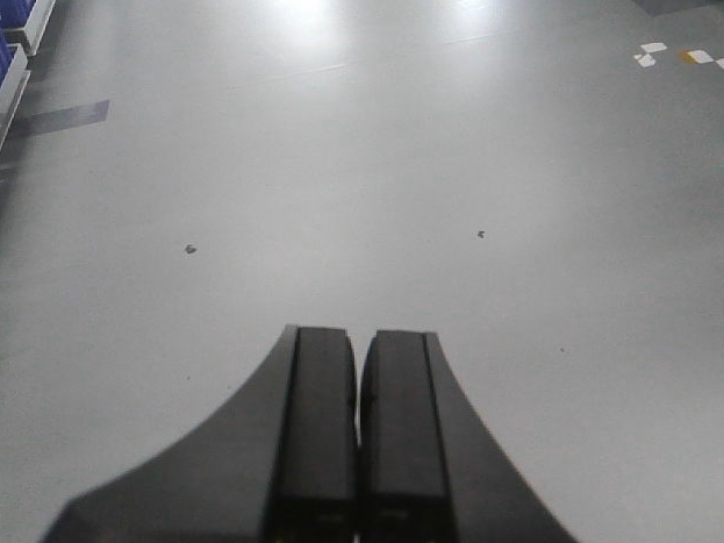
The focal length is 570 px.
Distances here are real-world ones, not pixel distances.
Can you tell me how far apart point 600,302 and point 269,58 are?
1.342 meters

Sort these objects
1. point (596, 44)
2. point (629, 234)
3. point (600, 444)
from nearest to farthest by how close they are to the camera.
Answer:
1. point (600, 444)
2. point (629, 234)
3. point (596, 44)

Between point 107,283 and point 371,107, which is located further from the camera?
point 371,107

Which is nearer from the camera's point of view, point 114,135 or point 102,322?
point 102,322

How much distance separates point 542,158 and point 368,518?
1.846 m

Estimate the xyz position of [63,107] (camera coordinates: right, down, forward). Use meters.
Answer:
(-0.924, -0.507, 1.738)

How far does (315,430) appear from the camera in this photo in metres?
0.090

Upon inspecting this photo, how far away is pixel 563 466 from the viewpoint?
106.6cm

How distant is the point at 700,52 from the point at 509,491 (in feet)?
6.805

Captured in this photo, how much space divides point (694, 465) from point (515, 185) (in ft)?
2.976

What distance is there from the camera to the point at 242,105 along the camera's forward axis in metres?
1.812

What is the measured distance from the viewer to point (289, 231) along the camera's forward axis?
1392mm

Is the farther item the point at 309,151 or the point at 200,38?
the point at 200,38

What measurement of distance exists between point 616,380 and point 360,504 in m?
1.303

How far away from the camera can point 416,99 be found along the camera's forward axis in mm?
1826

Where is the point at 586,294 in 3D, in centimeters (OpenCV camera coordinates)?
(54.6, 5.6, 142.8)

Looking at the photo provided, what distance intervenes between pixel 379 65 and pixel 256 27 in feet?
1.894

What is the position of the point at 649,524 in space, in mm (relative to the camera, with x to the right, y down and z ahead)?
(440, 389, 921)

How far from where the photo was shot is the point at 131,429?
1.072 m

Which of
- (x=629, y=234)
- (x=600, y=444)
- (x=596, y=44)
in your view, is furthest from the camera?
(x=596, y=44)

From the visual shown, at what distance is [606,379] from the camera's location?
4.131ft

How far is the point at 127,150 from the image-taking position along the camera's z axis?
1.658 meters

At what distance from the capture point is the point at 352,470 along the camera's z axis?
8.5cm
